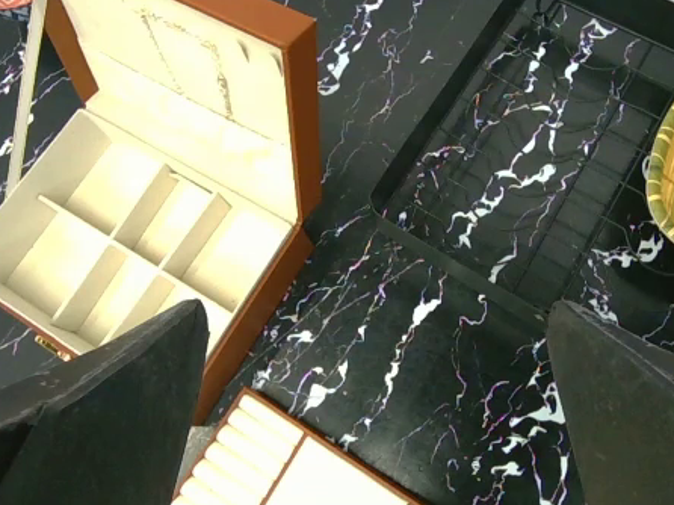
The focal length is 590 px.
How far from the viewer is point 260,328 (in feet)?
1.633

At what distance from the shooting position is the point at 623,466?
10.0cm

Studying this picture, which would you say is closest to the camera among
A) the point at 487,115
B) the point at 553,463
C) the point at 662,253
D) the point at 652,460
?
the point at 652,460

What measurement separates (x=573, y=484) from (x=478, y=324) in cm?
13.7

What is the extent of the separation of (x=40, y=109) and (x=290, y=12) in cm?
38.2

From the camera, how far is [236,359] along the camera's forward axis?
481 mm

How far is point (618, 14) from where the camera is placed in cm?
50.7

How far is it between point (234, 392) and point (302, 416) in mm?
59

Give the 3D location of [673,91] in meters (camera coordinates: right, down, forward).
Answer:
(0.304, -0.145, 0.506)

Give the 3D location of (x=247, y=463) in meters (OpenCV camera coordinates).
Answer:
(-0.067, 0.158, 0.453)

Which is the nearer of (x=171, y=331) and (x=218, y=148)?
(x=171, y=331)

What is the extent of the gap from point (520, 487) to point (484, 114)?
12.47 inches

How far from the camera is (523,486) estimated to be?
436mm

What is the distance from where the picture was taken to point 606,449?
0.108 metres

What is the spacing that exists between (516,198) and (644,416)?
43.1 centimetres

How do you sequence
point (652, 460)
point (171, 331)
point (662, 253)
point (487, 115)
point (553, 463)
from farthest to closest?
point (487, 115)
point (662, 253)
point (553, 463)
point (171, 331)
point (652, 460)

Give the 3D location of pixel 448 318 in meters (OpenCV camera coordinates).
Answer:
(0.091, 0.054, 0.481)

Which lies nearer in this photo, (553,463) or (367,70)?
(553,463)

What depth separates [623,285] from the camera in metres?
0.467

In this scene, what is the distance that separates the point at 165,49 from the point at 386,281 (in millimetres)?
245

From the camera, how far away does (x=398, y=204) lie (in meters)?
0.516

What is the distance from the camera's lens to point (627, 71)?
521mm
